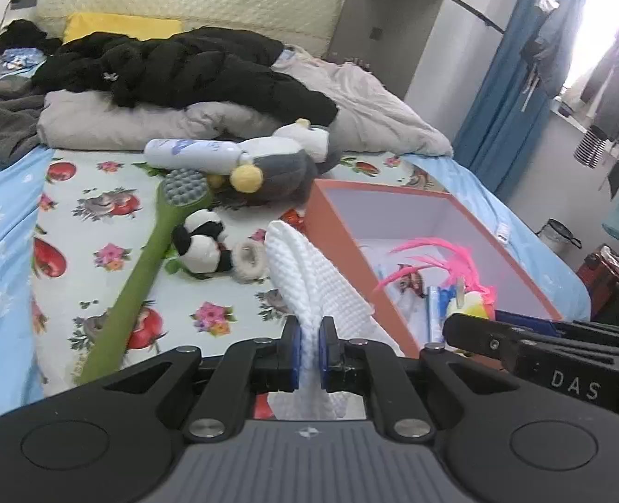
* **camera-to-point at (337, 130) distance:** 89.8 centimetres
* **shallower of the point at (130, 274) and the point at (442, 54):** the point at (130, 274)
* **farther from lens, the point at (229, 50) or the point at (234, 329):** the point at (229, 50)
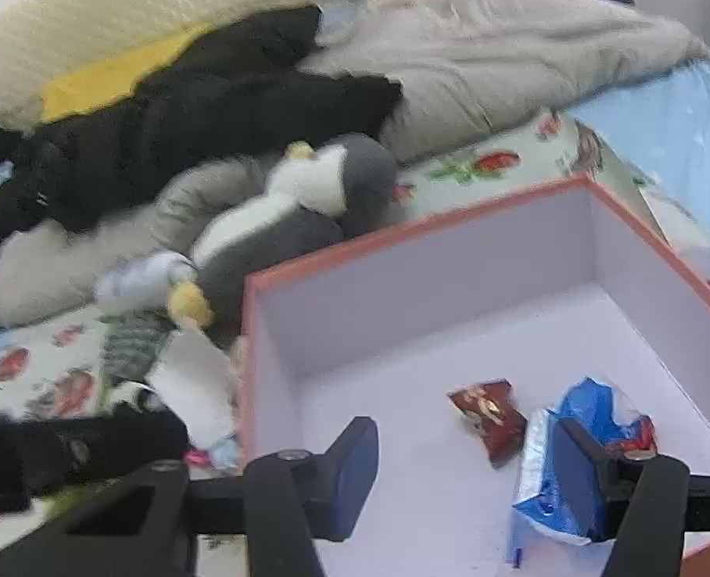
* **camera-to-point at (567, 375) distance:** 45.1 centimetres
* **farther from lens, the point at (423, 430) or the point at (447, 199):** the point at (447, 199)
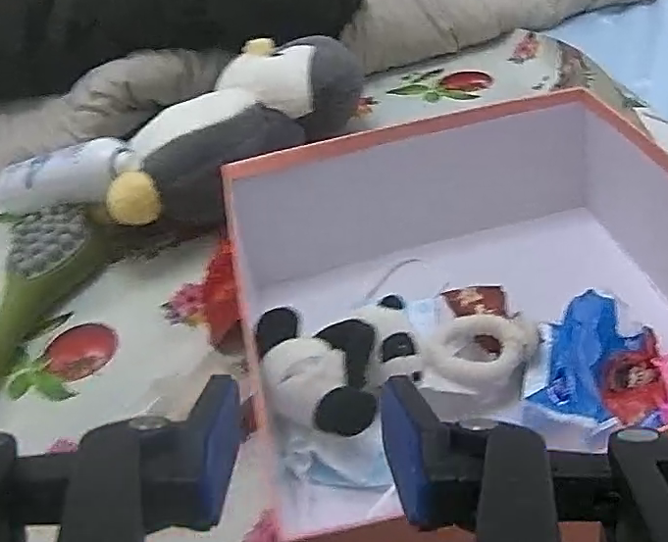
* **camera-to-point at (585, 19) distance:** 98.5 centimetres
* **farther from lens, the point at (72, 105) or the point at (612, 164):** the point at (72, 105)
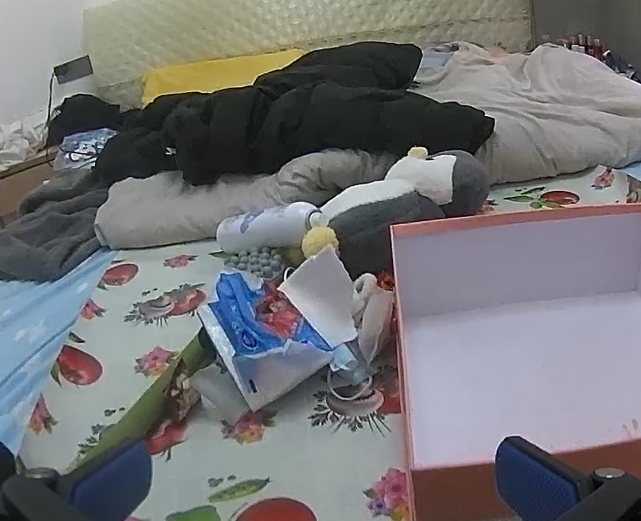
* **camera-to-point at (229, 174) distance:** 100.7 centimetres
* **farther from lens, the point at (249, 293) or the point at (192, 4):** the point at (192, 4)
